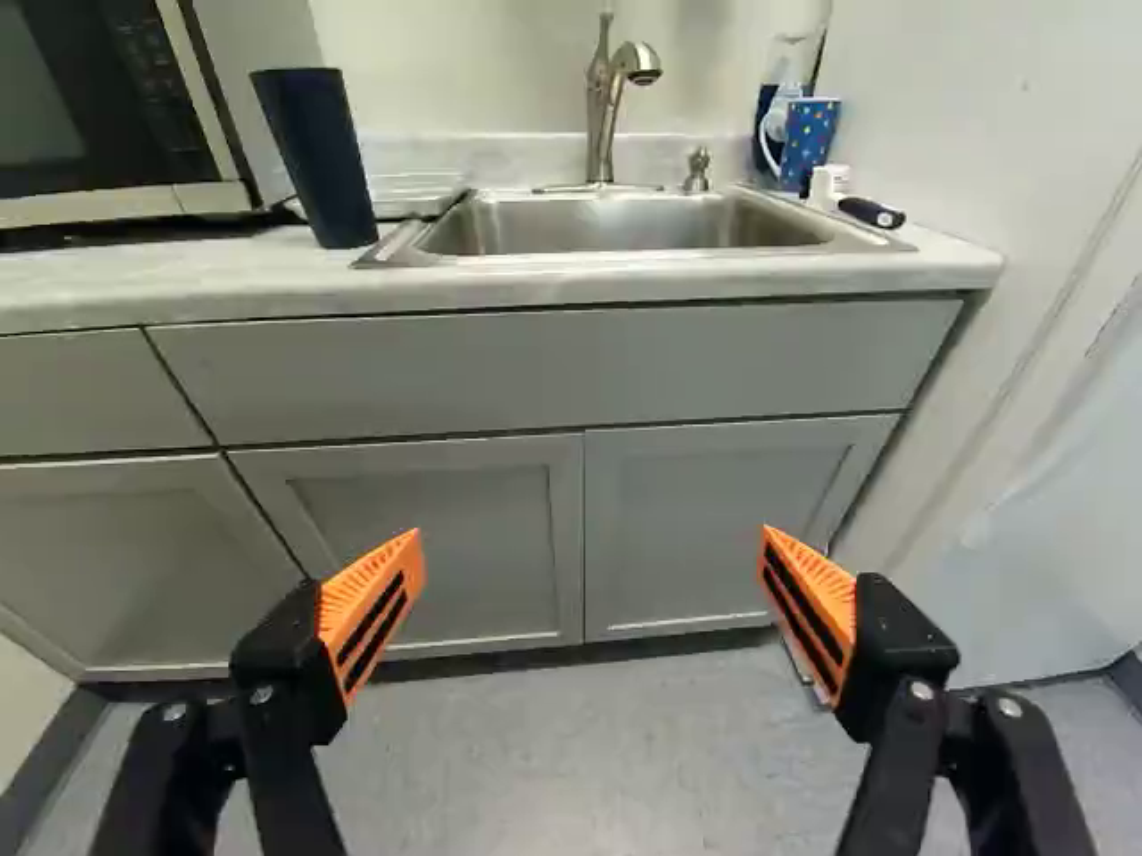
The tall dark cup seen at (320, 157) has a width of 0.081 meters.
In the comparison between the faucet and the steel sink, the closer to the camera is the faucet.
